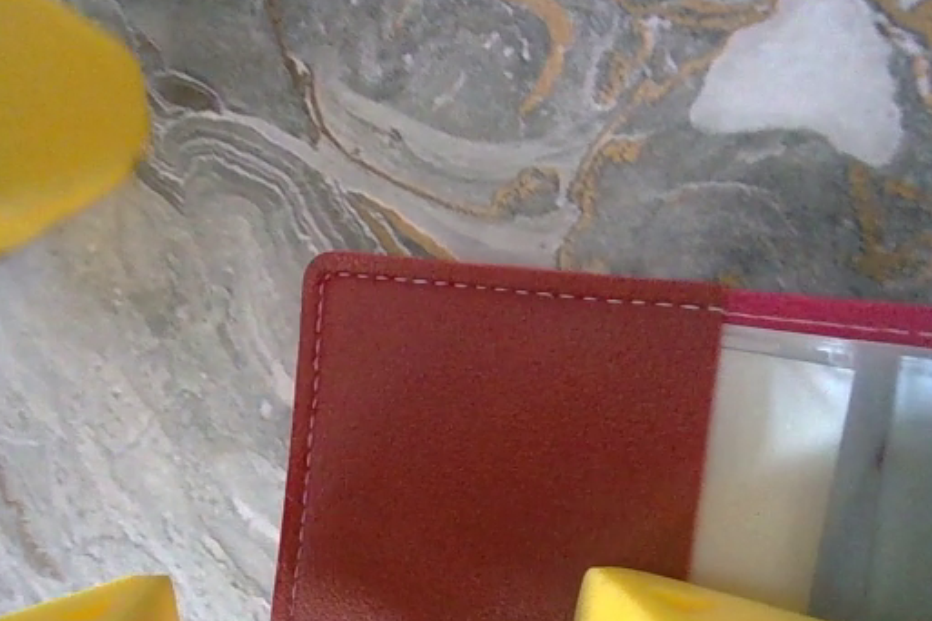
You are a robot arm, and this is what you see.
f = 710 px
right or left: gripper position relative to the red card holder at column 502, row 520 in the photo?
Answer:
left
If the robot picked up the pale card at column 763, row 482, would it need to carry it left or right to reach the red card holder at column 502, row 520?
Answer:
left
